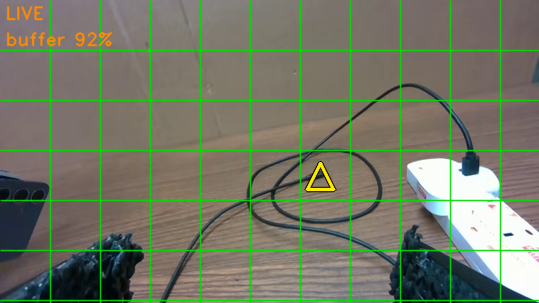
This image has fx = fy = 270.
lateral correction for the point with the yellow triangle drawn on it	Right
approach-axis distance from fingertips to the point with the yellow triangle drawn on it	296 mm
